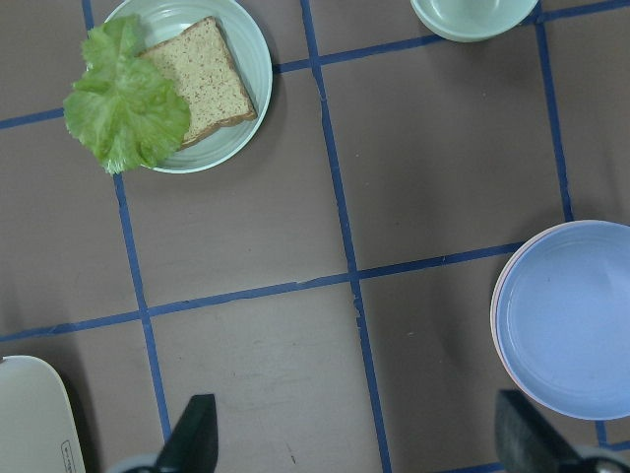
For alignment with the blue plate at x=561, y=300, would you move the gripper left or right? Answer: Right
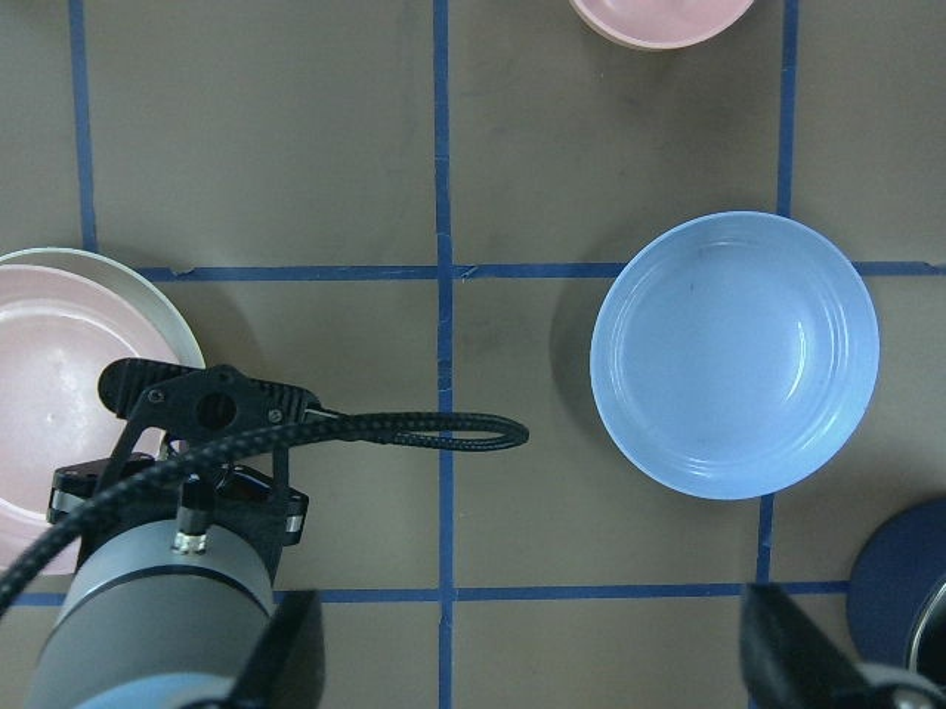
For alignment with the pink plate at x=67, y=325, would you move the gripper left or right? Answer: Left
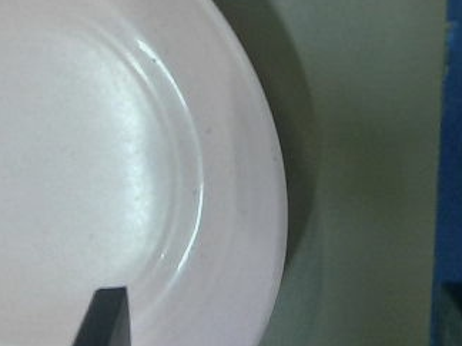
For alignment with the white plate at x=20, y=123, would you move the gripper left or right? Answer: Left
